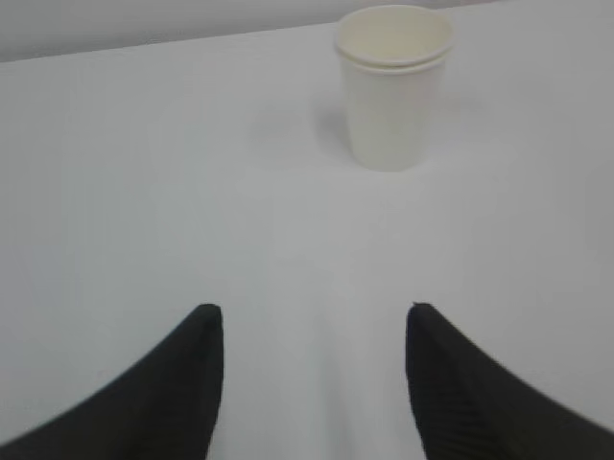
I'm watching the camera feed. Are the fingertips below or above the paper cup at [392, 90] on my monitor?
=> In the image, the fingertips are below the paper cup at [392, 90].
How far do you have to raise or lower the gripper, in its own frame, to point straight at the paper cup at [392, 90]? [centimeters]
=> You'd move 4.1 cm up.
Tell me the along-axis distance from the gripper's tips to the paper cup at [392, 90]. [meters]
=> 0.182 m or so.
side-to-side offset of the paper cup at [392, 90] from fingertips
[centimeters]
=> Something like 4.6 cm to the right.
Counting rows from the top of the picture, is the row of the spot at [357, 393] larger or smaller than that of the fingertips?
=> The row number is larger for the spot at [357, 393].
